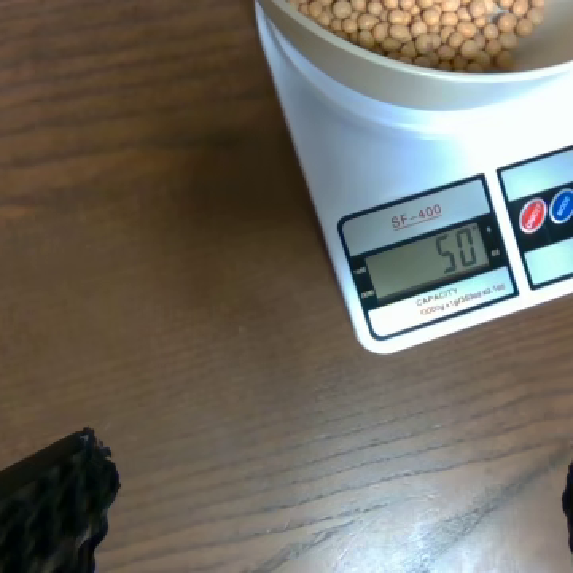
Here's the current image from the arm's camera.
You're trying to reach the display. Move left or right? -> Right
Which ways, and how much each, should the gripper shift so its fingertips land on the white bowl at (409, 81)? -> Right 2.0 centimeters, up 6.0 centimeters, forward 9.1 centimeters
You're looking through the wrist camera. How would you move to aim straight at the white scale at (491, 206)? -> Right 6.4 centimeters, up 0.5 centimeters
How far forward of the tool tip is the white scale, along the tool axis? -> 14.6 centimeters
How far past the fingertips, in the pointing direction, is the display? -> 13.6 centimeters
